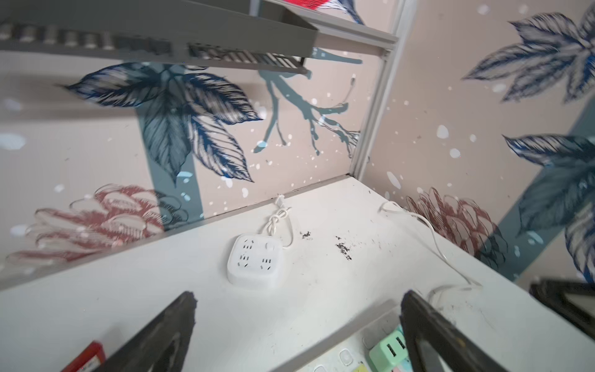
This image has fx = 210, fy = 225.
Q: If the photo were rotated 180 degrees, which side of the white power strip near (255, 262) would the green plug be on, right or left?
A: left
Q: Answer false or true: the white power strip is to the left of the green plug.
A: true
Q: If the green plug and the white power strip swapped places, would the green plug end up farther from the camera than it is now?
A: yes
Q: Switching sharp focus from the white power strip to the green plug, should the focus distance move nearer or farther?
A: nearer
